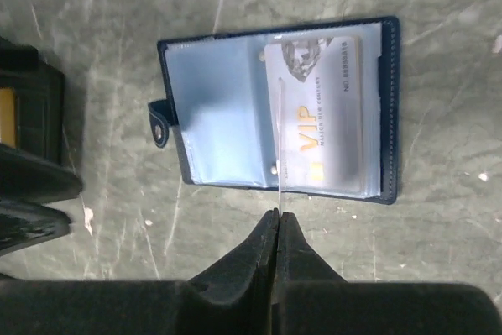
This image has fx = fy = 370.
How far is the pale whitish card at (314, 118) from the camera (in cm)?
21.3
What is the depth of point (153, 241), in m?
0.329
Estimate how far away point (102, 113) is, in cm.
30.0
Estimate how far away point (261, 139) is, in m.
0.232
